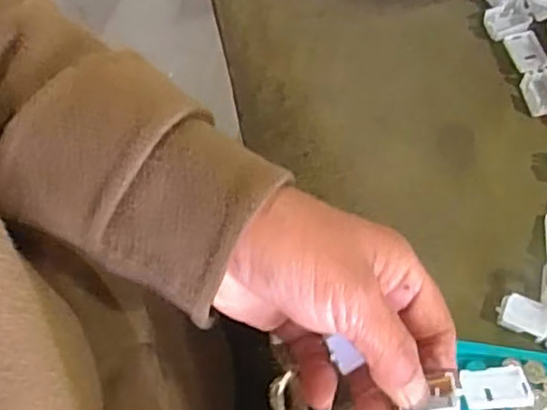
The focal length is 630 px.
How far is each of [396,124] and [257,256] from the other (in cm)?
16.8

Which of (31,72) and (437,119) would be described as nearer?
(31,72)

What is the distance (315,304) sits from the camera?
245 mm

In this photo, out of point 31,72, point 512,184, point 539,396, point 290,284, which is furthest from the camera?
point 512,184

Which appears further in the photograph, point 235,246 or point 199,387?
point 199,387

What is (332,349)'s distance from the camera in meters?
0.273

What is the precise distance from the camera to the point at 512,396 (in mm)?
254

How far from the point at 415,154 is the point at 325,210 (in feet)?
0.409

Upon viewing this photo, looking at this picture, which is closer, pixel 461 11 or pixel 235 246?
pixel 235 246

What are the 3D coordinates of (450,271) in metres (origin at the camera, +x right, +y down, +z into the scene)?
(0.098, 0.037, 0.342)

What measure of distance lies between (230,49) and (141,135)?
0.537 ft

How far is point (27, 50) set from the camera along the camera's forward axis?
0.878 feet

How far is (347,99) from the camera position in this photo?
0.381 m

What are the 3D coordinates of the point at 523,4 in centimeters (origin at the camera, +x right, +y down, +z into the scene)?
(15.5, -12.4, 38.3)

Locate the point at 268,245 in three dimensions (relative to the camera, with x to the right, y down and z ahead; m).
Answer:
(-0.002, 0.015, 0.243)

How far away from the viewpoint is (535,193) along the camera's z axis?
14.06 inches

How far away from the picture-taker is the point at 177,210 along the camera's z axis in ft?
0.822

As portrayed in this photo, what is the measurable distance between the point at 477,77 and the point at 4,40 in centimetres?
26.4

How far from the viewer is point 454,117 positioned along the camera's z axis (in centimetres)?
37.4

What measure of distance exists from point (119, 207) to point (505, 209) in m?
0.217

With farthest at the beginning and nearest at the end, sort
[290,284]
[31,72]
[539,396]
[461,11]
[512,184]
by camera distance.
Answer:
1. [461,11]
2. [512,184]
3. [539,396]
4. [31,72]
5. [290,284]

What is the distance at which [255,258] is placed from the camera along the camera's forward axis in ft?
0.795

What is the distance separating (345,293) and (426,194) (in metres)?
0.136
